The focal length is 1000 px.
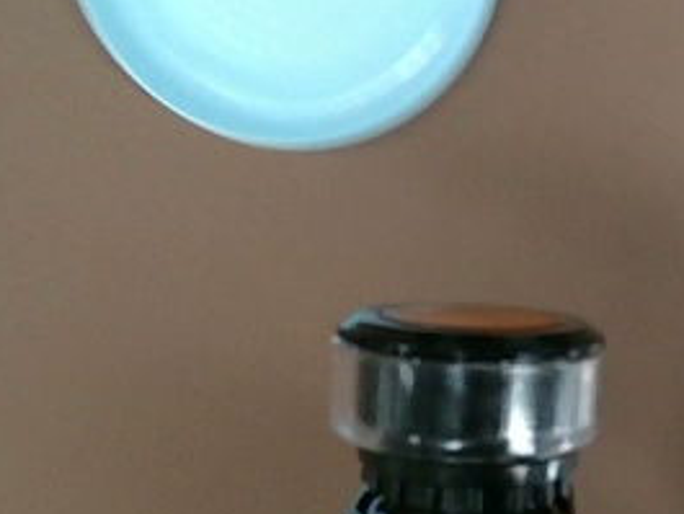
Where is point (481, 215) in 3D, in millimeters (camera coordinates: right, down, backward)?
(70, -21, -497)

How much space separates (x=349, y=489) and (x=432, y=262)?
5.24 inches

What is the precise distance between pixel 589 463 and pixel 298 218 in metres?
0.206

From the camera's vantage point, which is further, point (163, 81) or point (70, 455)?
point (70, 455)

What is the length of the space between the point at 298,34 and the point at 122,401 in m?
0.205

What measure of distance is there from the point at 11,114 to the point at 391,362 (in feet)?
1.332

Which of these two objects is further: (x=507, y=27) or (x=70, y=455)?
(x=70, y=455)

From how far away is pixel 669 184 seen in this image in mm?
489

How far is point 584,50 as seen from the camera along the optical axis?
472mm

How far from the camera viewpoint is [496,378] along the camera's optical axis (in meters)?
0.120

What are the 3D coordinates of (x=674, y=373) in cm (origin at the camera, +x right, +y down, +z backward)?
(17.8, 6.3, -51.8)

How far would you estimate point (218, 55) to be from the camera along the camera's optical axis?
47.5 centimetres

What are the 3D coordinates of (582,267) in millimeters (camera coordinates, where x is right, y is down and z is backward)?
(123, 5, -503)

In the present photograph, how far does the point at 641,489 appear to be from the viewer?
0.538 meters

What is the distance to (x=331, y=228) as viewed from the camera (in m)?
0.502

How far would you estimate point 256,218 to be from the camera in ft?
1.646

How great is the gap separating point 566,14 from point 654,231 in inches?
4.70

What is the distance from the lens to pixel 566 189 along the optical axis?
492 millimetres

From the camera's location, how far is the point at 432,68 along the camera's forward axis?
46.7 cm

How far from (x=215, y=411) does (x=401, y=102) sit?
0.611ft
